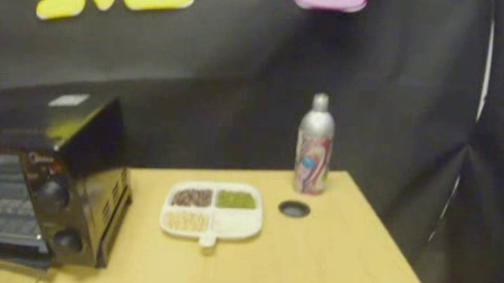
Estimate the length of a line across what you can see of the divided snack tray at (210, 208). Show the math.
True span ≈ 16.0 cm
Edges: (160, 214), (262, 214)
Span in the image = 262 − 160 = 102 px
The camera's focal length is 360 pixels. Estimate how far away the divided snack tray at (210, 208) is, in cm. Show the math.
Depth = focal length × true span ÷ span in the image = 360 × 16.0 ÷ 102 = 56.5 cm
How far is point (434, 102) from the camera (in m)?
0.772
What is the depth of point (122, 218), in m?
0.566
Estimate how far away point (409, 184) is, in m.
0.875
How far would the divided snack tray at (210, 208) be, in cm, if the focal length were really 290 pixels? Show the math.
Depth = focal length × true span ÷ span in the image = 290 × 16.0 ÷ 102 = 45.5 cm
